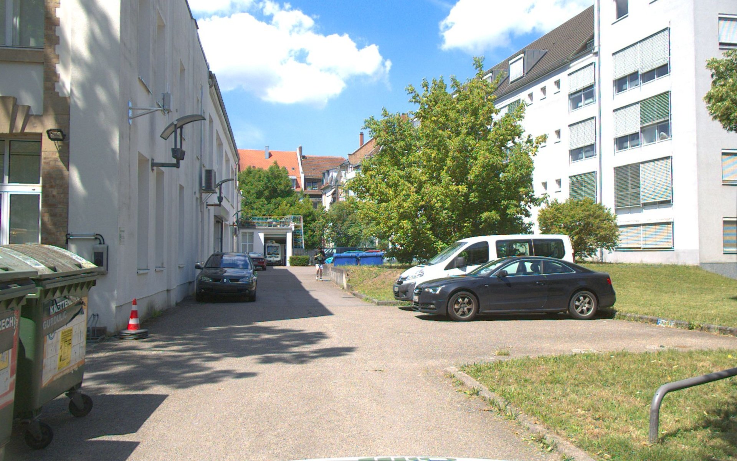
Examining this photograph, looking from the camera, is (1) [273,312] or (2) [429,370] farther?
(1) [273,312]

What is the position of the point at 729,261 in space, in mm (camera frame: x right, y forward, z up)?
(16599, 29008, -1563)

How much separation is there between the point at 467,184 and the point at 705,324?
14707mm

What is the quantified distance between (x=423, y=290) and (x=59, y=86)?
26.4 ft

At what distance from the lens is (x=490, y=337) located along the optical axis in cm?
1058

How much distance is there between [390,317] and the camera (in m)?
14.6

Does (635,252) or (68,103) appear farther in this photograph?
(635,252)

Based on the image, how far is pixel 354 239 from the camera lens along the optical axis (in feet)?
243

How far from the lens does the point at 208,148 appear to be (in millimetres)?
25944

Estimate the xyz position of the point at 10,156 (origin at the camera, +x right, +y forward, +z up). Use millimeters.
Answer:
(-6229, 10604, 1147)

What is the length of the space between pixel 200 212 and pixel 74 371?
1838cm

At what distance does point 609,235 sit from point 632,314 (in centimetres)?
1701

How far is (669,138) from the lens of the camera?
30.7 metres

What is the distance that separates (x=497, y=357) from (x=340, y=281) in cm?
1932

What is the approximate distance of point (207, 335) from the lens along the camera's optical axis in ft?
35.9

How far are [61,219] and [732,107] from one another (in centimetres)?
1537

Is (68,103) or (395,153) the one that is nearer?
(68,103)

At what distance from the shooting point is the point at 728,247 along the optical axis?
29.1m

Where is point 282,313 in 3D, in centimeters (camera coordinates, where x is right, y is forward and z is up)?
(-229, 1547, -205)

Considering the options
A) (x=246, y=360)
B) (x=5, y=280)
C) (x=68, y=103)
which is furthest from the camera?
(x=68, y=103)

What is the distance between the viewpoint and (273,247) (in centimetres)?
6826

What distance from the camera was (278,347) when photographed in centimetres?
941

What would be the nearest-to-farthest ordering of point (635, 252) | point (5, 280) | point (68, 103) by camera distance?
point (5, 280), point (68, 103), point (635, 252)
